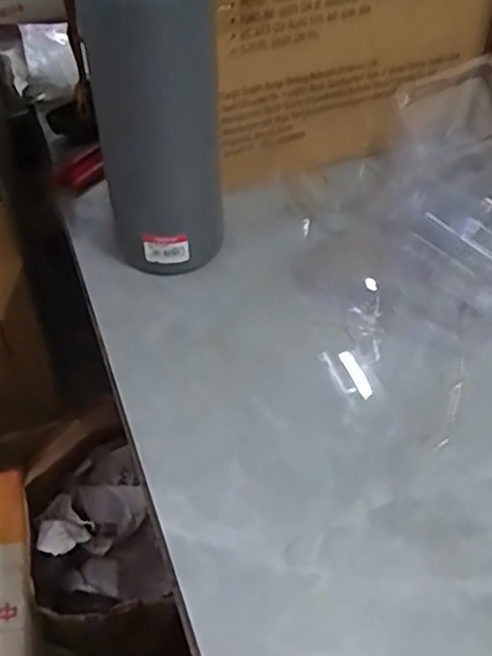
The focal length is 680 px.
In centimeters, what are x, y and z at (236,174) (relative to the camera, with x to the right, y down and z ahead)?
(-0.7, -13.1, 59.0)

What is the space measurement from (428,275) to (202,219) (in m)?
0.17

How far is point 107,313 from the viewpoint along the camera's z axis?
19.66 inches

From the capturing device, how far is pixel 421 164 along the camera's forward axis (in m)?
0.61

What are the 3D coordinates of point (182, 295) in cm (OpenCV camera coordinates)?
(-4.7, -2.4, 51.5)

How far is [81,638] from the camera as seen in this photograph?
65.3 centimetres

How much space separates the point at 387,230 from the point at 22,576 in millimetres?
463

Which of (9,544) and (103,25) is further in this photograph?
(9,544)

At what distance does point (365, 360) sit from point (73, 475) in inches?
15.93

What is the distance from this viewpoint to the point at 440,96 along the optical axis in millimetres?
621

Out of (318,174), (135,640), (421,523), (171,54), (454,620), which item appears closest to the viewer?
(454,620)

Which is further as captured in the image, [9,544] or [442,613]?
[9,544]

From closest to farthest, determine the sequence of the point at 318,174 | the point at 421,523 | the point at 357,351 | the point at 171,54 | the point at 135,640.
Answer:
the point at 421,523
the point at 171,54
the point at 357,351
the point at 318,174
the point at 135,640

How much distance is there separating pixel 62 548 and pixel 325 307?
1.154 feet

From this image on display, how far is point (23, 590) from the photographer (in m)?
0.64

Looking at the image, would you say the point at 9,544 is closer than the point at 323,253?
No

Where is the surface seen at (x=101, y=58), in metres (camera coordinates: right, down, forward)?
(-0.090, -0.168, 0.432)

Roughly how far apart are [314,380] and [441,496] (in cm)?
10.9

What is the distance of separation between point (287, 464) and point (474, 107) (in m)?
0.42

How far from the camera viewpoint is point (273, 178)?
60.7 centimetres

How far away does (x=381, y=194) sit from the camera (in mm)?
582

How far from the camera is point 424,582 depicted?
1.178ft

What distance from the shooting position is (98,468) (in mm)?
756
